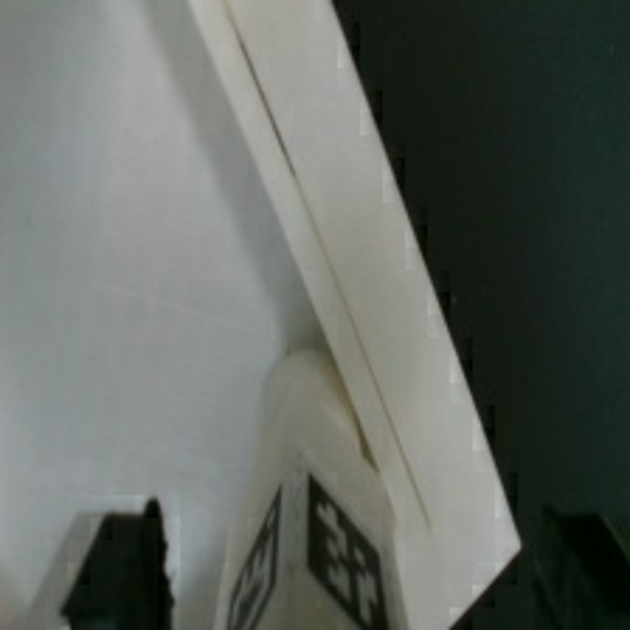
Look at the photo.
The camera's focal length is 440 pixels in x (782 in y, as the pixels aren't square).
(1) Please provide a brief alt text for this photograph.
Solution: Marked white object beside a pale edge
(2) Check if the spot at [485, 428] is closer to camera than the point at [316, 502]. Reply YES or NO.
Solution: NO
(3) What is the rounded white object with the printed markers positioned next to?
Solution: A long, pale, straight-edged piece
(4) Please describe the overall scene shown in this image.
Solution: A long, off-white, straight-edged piece runs diagonally through the view, separating a light grey surface on the left from a very dark area on the right. A rounded whitish object bearing black-and-white square markers extends up from the bottom against this piece. Dark shapes, probably the fingers of the gripper, appear near the lower left and lower right corners.
